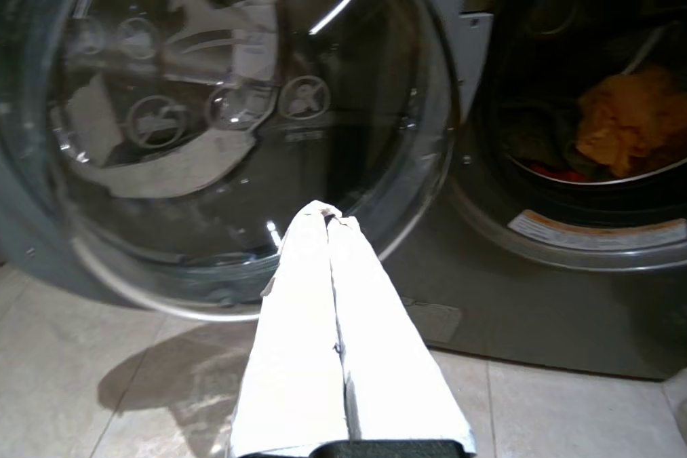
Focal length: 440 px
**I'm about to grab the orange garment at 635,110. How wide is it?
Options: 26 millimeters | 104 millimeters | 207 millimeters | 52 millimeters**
207 millimeters

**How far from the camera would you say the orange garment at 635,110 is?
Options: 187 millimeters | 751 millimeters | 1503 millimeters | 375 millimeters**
751 millimeters

